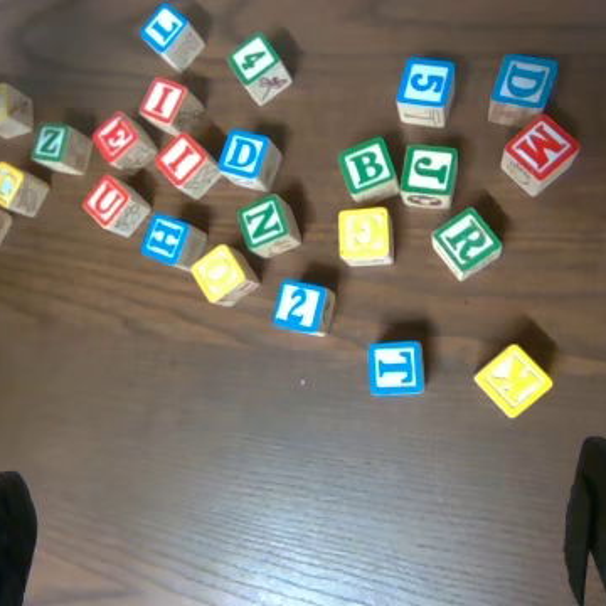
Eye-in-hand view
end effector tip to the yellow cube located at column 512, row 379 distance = 9.5 in
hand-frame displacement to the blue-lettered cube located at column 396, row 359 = 2.5 in right; 3.7 in down; 8.1 in forward
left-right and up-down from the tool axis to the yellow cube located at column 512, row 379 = 4.9 in right; 3.7 in down
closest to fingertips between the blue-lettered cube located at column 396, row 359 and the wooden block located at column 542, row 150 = the blue-lettered cube
